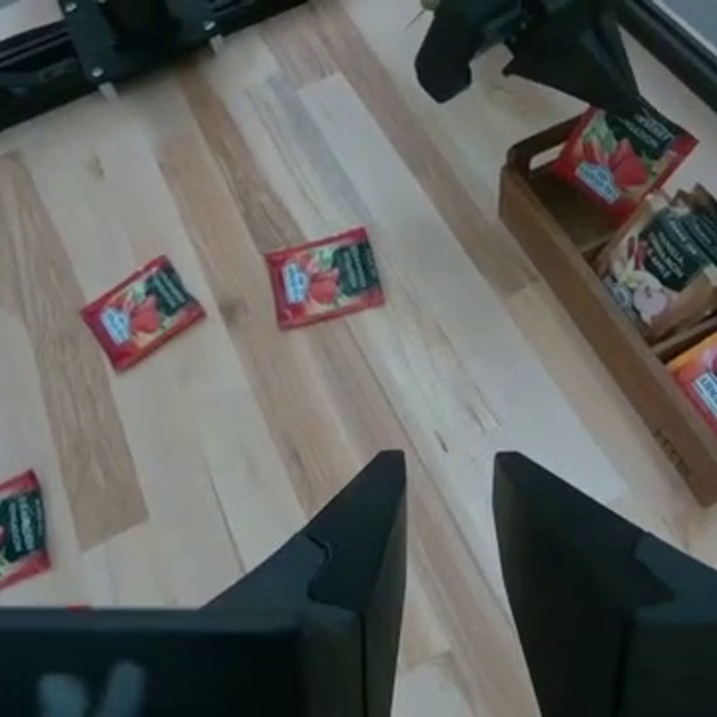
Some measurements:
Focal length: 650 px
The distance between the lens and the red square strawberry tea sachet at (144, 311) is 46.3 cm.
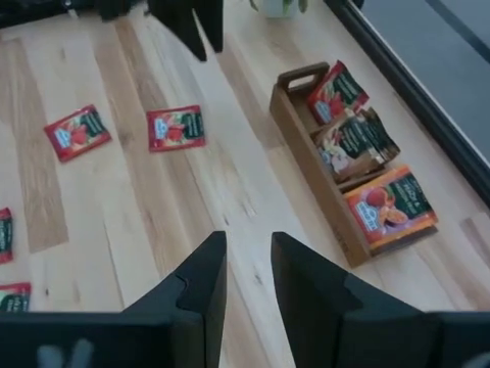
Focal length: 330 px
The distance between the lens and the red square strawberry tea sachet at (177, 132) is 45.1 cm.
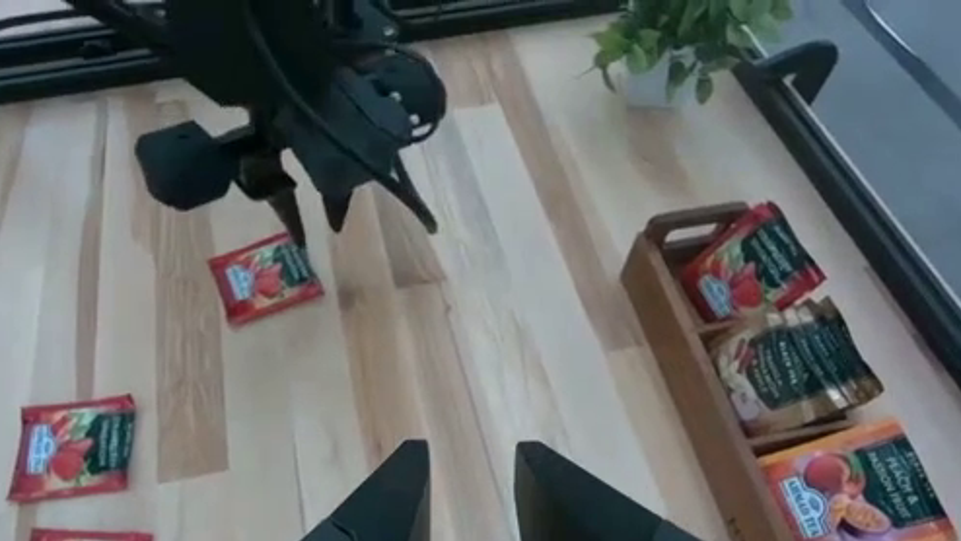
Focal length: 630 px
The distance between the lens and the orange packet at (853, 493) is 33.1 cm.
